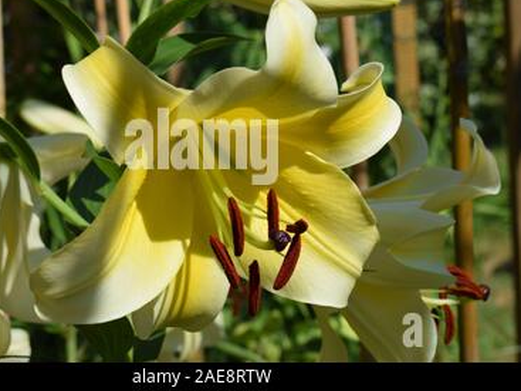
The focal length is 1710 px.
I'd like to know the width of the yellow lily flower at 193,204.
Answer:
roughly 19.0 cm
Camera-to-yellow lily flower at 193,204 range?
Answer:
roughly 83.1 cm
